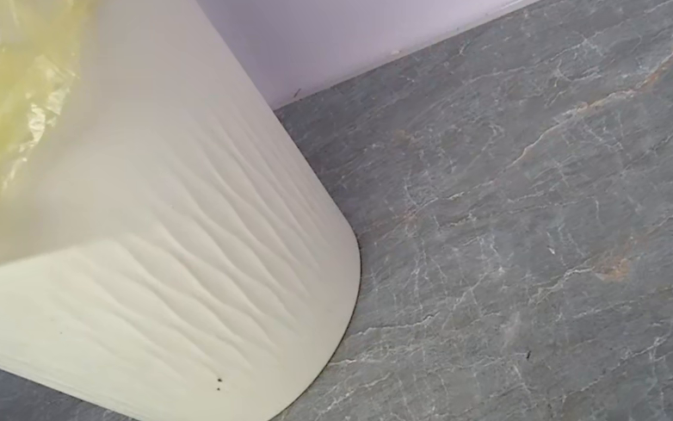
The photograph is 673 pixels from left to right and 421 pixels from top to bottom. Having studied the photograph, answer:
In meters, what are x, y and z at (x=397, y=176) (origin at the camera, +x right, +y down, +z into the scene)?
(0.057, -0.027, 0.519)

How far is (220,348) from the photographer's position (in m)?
0.36

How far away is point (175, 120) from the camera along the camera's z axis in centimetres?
30.3

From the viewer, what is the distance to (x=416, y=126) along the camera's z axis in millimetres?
545

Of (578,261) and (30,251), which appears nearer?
(30,251)

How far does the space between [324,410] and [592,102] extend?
30.3cm

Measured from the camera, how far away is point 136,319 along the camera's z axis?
0.32m

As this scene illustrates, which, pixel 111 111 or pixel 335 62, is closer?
pixel 111 111

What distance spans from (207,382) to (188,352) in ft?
0.12

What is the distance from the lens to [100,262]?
28.9cm

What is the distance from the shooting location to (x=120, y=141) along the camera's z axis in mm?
281

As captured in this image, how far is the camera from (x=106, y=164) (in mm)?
277

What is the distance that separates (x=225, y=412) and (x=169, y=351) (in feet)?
0.30

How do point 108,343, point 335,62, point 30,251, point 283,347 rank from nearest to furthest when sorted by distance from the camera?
point 30,251 < point 108,343 < point 283,347 < point 335,62

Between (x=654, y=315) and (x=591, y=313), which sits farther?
(x=591, y=313)

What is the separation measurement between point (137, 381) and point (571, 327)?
0.864 feet

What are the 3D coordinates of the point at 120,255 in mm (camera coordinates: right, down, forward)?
(-98, 22, 293)

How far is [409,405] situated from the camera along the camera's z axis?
37.6 cm

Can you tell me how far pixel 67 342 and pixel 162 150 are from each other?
0.10 meters

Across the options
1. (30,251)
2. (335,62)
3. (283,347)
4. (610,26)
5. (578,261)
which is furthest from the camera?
(335,62)

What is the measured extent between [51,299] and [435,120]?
35.0 centimetres

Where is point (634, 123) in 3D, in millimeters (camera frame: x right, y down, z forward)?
(222, -61, 412)

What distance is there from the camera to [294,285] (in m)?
0.39
